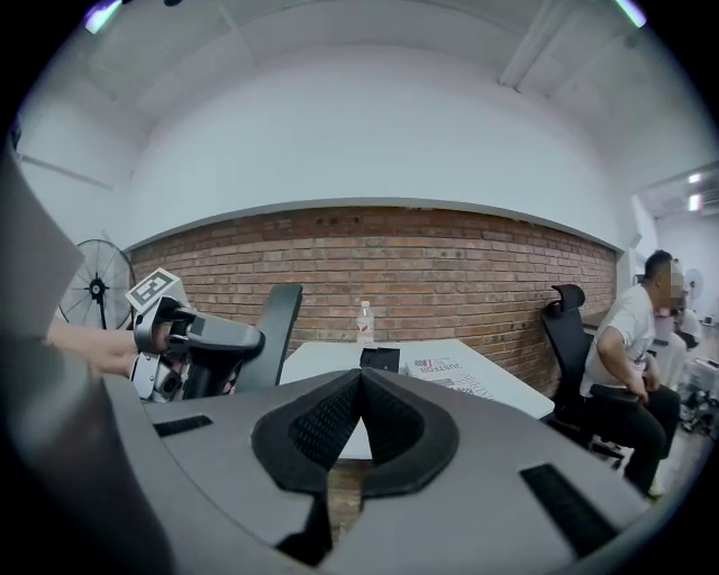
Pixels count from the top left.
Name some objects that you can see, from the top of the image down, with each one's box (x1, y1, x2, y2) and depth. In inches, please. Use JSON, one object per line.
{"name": "clear plastic bottle", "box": [357, 301, 374, 346], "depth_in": 27.1}
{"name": "black box", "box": [360, 347, 400, 373], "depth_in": 18.9}
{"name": "white printed box", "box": [406, 357, 494, 400], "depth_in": 17.8}

